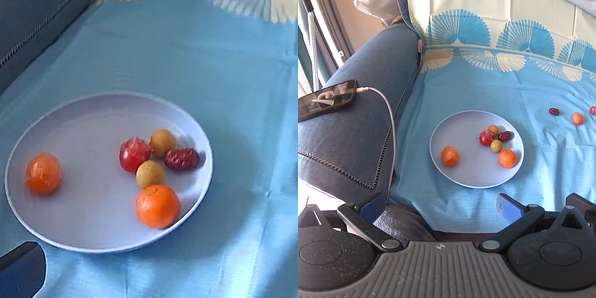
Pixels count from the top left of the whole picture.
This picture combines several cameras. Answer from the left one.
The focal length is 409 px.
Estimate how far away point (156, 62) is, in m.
0.53
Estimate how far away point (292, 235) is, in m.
0.34
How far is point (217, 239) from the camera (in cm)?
34.9
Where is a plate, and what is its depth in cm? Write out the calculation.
Location: (84, 222)
Endpoints: (4, 185), (213, 160)
Span in the image = √((213 − 4)² + (185 − 160)²) = 210 px
Real span ≈ 20.1 cm
Depth = focal length × real span ÷ span in the image = 409 × 20.1 ÷ 210 = 39.1 cm
